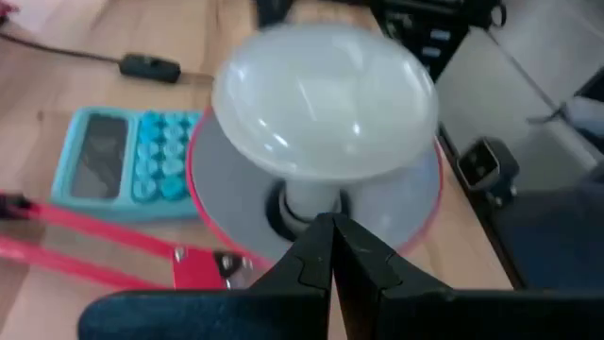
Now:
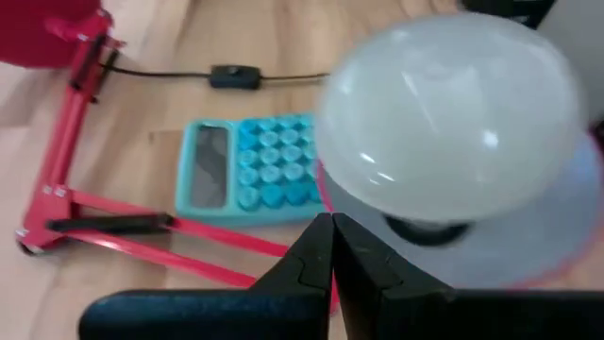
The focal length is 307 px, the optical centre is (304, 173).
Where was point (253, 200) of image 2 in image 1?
[149, 192]
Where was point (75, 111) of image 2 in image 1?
out of view
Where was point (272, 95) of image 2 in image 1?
[192, 92]
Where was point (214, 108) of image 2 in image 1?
[123, 96]
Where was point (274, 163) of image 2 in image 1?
[177, 156]
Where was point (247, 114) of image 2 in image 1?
[160, 107]
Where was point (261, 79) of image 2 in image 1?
[180, 74]
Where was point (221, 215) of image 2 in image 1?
[107, 207]
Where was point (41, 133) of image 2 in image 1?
out of view
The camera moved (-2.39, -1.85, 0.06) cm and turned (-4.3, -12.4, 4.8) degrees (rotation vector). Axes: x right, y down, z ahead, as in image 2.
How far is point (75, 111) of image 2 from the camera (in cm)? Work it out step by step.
Same point in image 1: out of view, so can't triangulate
Depth ≈ 29.6 cm
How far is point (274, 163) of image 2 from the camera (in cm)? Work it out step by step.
Same point in image 1: (177, 156)
Lens distortion: small
Corrected for the turn = (177, 156) rotated by (4.3, 12.4, -4.8) degrees = (247, 142)
Parallax in x = 247 − 274 = -27 px
Pixels from centre = 247 − 304 = -57 px
Depth = (focal length × move right − pixels from centre × move ahead) / parallax = (307 × (-2.39) − (-57) × 0.06) / (-27) = (-733.73 − (-3.42)) / (-27) = -730.31 / (-27) = 27.0 cm
